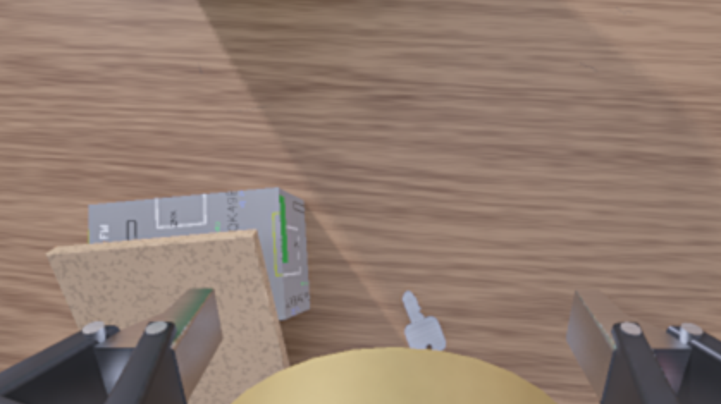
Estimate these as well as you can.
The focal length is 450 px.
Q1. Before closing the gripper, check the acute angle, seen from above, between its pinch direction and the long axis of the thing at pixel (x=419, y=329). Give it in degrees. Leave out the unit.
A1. 68

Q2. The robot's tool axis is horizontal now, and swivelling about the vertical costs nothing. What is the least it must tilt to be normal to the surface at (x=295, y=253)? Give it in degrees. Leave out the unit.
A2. 0

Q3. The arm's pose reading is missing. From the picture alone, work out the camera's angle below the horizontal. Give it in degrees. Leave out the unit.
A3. 79

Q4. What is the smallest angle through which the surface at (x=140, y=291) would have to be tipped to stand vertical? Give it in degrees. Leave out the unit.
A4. 62

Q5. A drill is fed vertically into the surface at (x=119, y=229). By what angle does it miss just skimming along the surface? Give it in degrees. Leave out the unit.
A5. 90

